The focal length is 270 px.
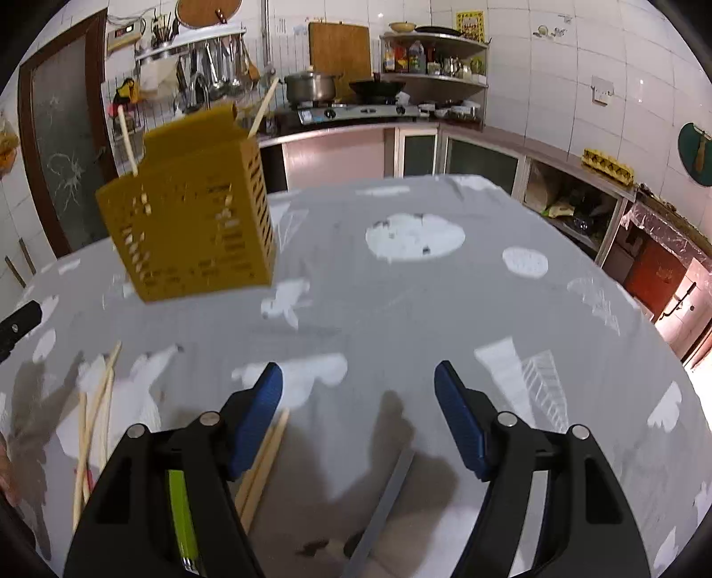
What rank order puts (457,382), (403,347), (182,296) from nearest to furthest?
(457,382)
(403,347)
(182,296)

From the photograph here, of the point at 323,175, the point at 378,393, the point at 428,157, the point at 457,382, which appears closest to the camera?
the point at 457,382

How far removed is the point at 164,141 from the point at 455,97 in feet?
6.99

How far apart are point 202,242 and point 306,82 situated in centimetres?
121.7

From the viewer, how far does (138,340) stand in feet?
0.62

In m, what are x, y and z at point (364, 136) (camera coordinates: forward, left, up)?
(1.177, -0.035, 0.751)

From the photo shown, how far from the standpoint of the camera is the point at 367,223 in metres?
0.32

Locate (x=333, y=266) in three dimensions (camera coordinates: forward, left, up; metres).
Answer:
(0.255, 0.022, 0.023)

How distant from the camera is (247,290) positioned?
236 mm

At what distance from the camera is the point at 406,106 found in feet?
4.01

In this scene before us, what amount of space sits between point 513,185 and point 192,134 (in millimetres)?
1348

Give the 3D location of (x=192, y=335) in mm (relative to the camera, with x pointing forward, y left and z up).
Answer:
(196, 136, -36)

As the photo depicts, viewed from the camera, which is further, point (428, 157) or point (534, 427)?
point (428, 157)

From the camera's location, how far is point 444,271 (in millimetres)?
246

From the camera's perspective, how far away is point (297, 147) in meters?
1.02

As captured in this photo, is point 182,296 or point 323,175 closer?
point 182,296

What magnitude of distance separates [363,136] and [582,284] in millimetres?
1227

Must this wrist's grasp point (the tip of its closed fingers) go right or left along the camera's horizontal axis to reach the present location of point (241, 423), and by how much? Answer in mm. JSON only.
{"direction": "left", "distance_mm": 38}

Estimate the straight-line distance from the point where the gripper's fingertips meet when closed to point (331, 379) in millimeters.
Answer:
46

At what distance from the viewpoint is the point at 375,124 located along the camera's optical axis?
1.11 meters

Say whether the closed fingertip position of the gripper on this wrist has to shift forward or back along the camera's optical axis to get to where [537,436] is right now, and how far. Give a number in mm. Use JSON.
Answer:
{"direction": "back", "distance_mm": 65}

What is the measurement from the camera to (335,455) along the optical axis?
130 millimetres

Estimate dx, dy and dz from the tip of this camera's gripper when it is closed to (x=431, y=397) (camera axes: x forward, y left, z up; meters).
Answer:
(0.026, -0.044, -0.028)

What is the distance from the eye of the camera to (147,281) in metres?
0.21

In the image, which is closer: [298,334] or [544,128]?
[298,334]

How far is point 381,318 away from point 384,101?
1464 millimetres

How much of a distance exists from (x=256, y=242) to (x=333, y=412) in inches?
5.83
